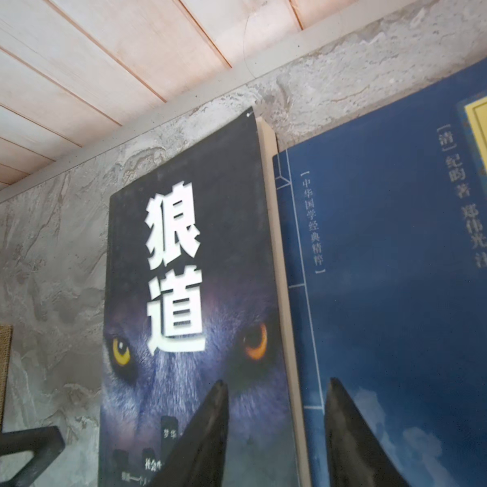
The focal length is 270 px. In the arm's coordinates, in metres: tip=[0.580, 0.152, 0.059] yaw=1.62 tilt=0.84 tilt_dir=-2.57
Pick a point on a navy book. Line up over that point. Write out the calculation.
Navy book: pixel (481, 214)
Going straight down, the gripper lands at: (312, 379)
Error right in the image ≈ 0.069 m
Error up in the image ≈ 0.060 m
Image right, in the arm's axes = (cos(yaw), sin(yaw)) = (cos(1.62), sin(1.62)) = (-0.049, 0.999)
Image up, in the arm's axes = (-sin(yaw), cos(yaw)) = (-0.999, -0.049)
Move = error right × image right + error up × image up = 0.069 × (-0.049, 0.999) + 0.060 × (-0.999, -0.049) = (-0.063, 0.066) m
Goal = tip + move = (0.580, 0.152) + (-0.063, 0.066) = (0.517, 0.218) m
Length of the move = √((-0.063)² + 0.066²) = 0.091 m
Lined up already (within 0.02 m)? 0.091 ≥ 0.02, so no
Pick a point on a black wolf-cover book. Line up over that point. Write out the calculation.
Black wolf-cover book: pixel (192, 318)
Going straight down, the gripper lands at: (312, 379)
Error right in the image ≈ -0.070 m
Error up in the image ≈ 0.022 m
Image right, in the arm's axes = (cos(yaw), sin(yaw)) = (cos(1.62), sin(1.62)) = (-0.049, 0.999)
Image up, in the arm's axes = (-sin(yaw), cos(yaw)) = (-0.999, -0.049)
Move = error right × image right + error up × image up = -0.070 × (-0.049, 0.999) + 0.022 × (-0.999, -0.049) = (-0.019, -0.071) m
Goal = tip + move = (0.580, 0.152) + (-0.019, -0.071) = (0.561, 0.081) m
Length of the move = √((-0.019)² + (-0.071)²) = 0.073 m
Lined up already (within 0.02 m)? 0.073 ≥ 0.02, so no
